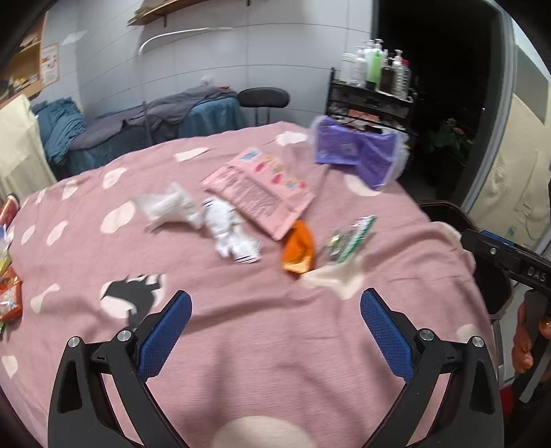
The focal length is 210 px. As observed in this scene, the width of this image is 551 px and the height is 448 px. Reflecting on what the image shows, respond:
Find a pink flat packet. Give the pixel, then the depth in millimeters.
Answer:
[258,191], 279 millimeters

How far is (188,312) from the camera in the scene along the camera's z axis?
0.105m

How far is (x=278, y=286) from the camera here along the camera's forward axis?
0.185 metres

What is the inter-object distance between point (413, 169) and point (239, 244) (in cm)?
267.8

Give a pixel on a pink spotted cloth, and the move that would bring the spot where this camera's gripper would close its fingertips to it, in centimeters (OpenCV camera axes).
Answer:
(276, 345), offset (0.0, 4.7, 0.7)

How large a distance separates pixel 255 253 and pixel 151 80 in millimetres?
1867

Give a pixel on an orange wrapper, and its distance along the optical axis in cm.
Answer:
(299,250), 24.4 cm

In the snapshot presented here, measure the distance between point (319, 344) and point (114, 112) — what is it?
2445 millimetres

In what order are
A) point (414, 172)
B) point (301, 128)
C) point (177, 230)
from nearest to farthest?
point (177, 230) < point (301, 128) < point (414, 172)

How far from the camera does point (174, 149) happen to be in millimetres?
397

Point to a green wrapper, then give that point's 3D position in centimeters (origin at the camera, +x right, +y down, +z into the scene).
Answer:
(353, 242), at (7.6, 1.1, 20.1)

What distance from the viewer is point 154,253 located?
8.18 inches

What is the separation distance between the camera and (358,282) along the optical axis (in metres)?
0.194

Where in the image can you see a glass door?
(517,172)

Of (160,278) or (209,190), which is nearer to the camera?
(160,278)

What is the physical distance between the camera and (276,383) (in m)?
0.116

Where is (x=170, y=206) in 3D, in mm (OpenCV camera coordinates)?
(-121, -28, 220)

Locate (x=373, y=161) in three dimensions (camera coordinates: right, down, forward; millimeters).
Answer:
(137, -98, 266)

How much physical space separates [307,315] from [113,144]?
120.8 centimetres

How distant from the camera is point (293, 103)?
1.155 m

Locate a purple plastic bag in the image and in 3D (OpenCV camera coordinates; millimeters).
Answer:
(358,152), at (118, -114, 275)

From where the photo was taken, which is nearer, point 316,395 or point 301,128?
point 316,395

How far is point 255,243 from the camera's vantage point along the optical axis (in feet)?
0.805
